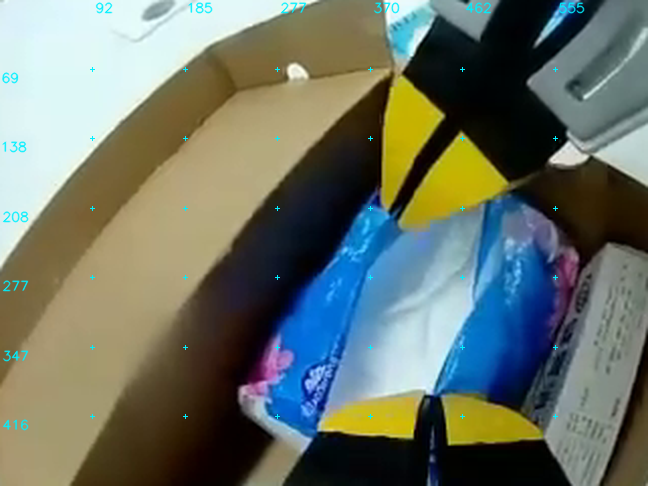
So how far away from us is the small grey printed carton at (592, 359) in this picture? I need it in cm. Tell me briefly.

About 12.7 centimetres.

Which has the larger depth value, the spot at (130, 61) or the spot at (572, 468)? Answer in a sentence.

The spot at (130, 61), it's more distant.

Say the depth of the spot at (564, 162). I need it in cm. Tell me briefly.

14.5 centimetres or so.

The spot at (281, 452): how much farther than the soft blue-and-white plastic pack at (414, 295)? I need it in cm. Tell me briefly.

Something like 4.1 centimetres.

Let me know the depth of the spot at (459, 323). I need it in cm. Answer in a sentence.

The depth is 13.7 centimetres.

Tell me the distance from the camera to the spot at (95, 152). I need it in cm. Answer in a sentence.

I'd estimate 23.3 centimetres.

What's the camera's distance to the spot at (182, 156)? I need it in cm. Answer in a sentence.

The spot at (182, 156) sits about 25.1 centimetres away.

